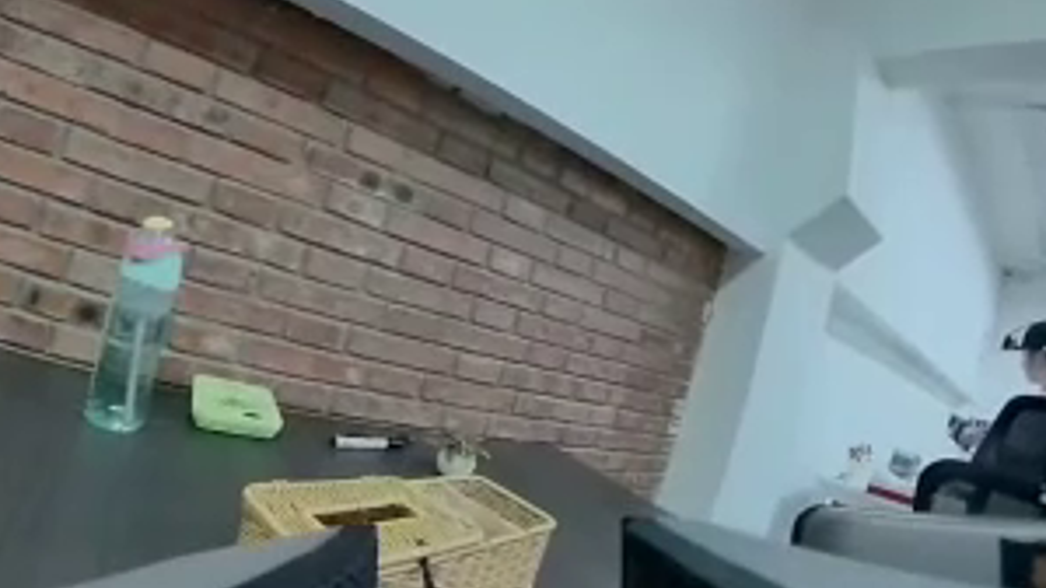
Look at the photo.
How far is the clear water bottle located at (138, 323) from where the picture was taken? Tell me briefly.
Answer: 0.570 m, roughly.
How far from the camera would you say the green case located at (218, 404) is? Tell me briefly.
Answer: Around 0.714 m.
